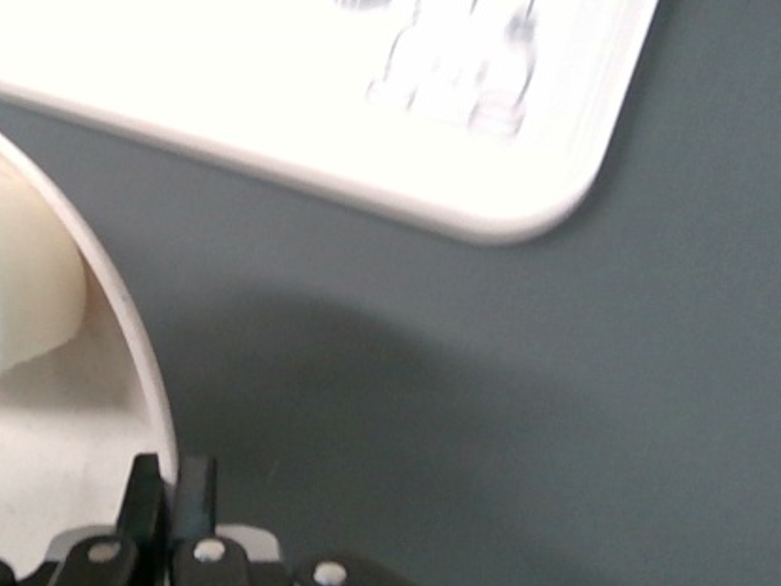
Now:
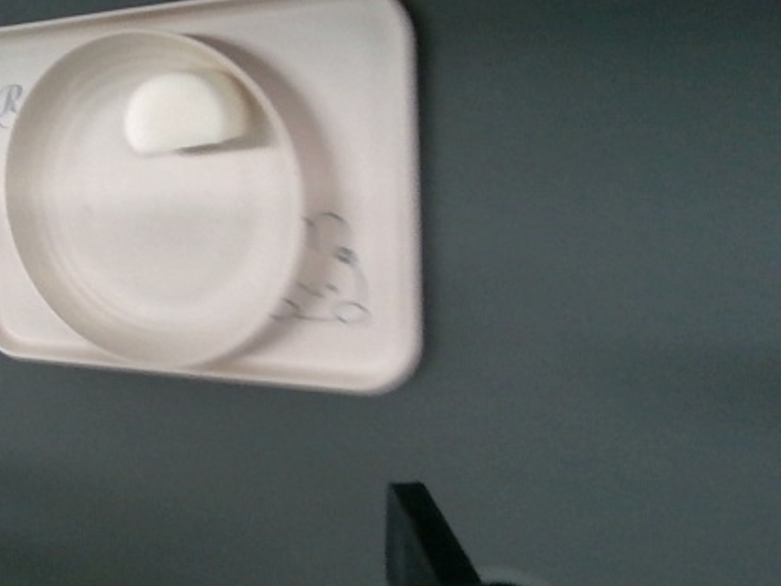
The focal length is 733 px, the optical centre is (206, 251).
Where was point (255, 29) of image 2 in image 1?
out of view
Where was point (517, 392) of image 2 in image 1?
[734, 295]
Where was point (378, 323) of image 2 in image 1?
[545, 135]
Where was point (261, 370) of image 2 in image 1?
[333, 176]
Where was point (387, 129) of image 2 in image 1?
out of view
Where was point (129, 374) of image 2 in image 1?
[138, 147]
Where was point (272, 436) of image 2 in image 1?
[312, 280]
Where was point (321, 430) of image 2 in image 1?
[390, 288]
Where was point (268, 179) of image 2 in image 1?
out of view
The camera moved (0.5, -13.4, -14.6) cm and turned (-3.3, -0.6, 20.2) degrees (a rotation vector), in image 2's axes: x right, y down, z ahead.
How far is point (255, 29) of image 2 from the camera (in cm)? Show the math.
In image 1: out of view, so can't triangulate
Estimated depth ≈ 39.4 cm
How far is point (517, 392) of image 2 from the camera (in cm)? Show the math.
In image 1: (734, 295)
Lens distortion: small
Corrected for the turn = (734, 295) rotated by (3.3, 0.6, -20.2) degrees = (724, 65)
Shift in y = 65 - 392 = -327 px
Pixels from centre = 65 - 251 = -186 px
Depth = (focal length · move down - pixels from centre · move ahead) / shift = (733 · (-13.4) - (-186) · (-14.6)) / (-327) = (-9822.2 - 2715.6) / (-327) = -12537.8 / (-327) = 38.3 cm
